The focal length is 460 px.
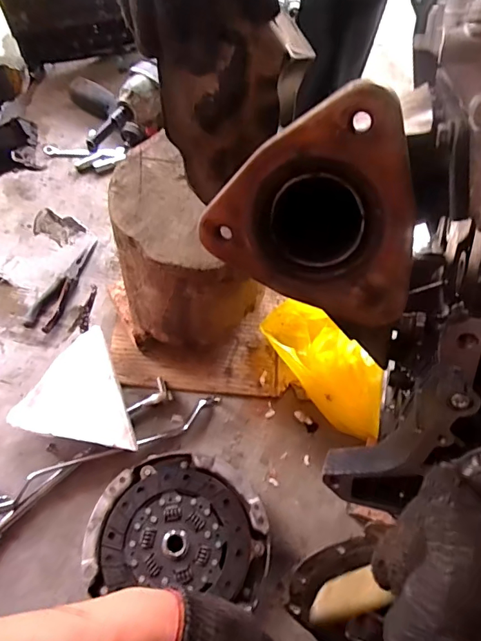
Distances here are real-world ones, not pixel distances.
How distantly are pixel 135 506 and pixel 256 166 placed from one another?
50.3cm

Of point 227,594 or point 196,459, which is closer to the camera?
point 227,594

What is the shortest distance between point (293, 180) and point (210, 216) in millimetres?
55

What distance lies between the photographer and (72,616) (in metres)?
0.338

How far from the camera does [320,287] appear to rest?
0.937 ft

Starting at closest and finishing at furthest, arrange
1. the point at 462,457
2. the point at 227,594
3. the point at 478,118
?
the point at 478,118, the point at 462,457, the point at 227,594

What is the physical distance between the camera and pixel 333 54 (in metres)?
0.614

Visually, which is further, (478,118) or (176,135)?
(176,135)

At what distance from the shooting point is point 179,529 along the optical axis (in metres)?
0.604

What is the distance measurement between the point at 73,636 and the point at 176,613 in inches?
3.00

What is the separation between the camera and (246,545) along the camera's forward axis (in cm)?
59.5

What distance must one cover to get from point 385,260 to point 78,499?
1.846 ft

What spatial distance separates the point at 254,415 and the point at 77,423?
262mm

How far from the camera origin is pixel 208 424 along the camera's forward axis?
0.703 meters

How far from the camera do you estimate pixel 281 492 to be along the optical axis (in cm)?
66.9

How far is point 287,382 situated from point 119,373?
0.872ft

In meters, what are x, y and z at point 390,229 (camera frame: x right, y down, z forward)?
(0.082, -0.050, 0.252)

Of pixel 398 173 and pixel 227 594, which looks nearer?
pixel 398 173

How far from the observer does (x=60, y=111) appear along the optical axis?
41.71 inches

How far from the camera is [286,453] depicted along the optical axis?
0.696 metres

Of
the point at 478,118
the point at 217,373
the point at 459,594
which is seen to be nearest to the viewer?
the point at 459,594

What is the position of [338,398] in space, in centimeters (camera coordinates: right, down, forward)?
(14.4, 11.4, 67.4)

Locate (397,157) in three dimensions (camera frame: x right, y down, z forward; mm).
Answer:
(80, -84, 234)
